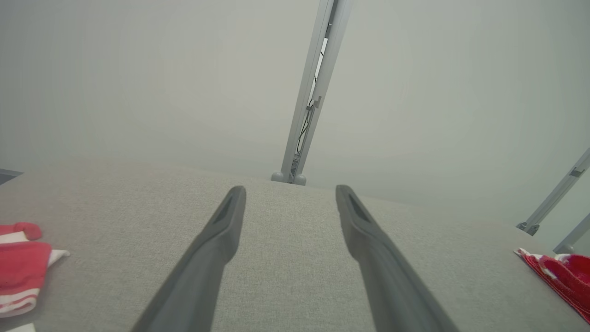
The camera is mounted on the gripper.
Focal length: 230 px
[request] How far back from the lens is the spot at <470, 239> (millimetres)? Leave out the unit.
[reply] 420
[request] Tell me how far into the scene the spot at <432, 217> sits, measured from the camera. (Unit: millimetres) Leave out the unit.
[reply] 472
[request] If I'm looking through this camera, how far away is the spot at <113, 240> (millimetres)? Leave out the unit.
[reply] 246
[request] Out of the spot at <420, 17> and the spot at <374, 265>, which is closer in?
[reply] spot at <374, 265>
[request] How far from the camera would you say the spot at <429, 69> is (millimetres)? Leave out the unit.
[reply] 619
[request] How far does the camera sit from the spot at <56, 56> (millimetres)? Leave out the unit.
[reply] 549
